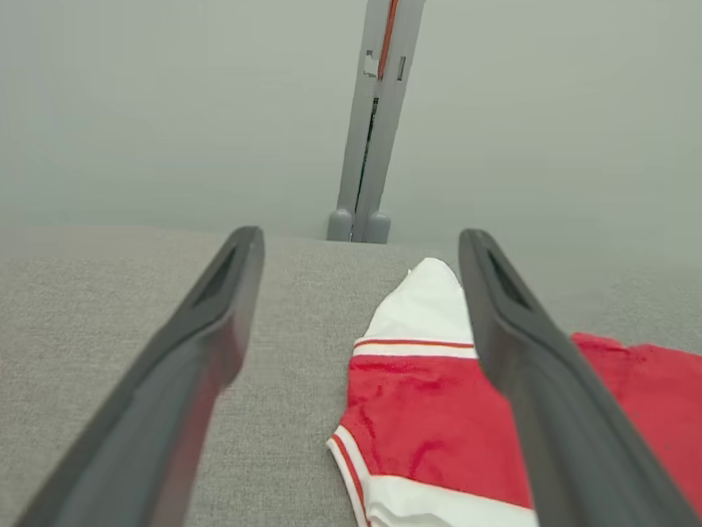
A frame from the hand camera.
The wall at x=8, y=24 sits 59.2cm from the camera.
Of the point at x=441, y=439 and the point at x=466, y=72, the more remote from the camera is the point at x=466, y=72.
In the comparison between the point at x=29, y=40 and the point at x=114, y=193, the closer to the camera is the point at x=29, y=40.
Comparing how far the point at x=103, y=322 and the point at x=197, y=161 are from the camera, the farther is the point at x=197, y=161.
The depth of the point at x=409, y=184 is 81.6cm.
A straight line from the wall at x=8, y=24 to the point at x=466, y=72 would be 63.9cm long.
